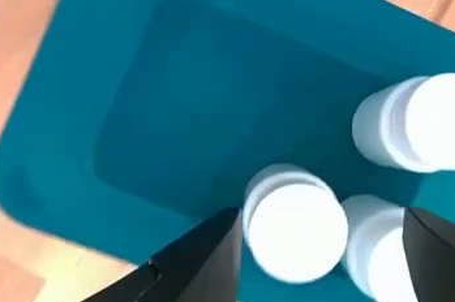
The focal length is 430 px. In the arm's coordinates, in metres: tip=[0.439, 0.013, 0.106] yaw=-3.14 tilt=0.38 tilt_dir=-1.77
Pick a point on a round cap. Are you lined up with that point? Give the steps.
Round cap: at (296, 233)
Spot straight below the gripper: (312, 211)
Offset right in the picture ~ -0.006 m
Offset up in the picture ~ -0.008 m
Picture right, in the arm's axes = (cos(yaw), sin(yaw)) = (cos(-3.14), sin(-3.14)) = (-1.000, -0.002)
Picture up, in the arm's axes = (-sin(yaw), cos(yaw)) = (0.002, -1.000)
Move = offset right * picture right + offset up * picture up = -0.006 * (-1.000, -0.002) + (-0.008) * (0.002, -1.000) = (0.006, 0.008) m
New position = tip + move = (0.439, 0.013) + (0.006, 0.008) = (0.445, 0.021) m
Length of the move = sqrt(0.006**2 + 0.008**2) = 0.010 m
Lined up (within 0.02 m)? 0.010 < 0.02, so yes
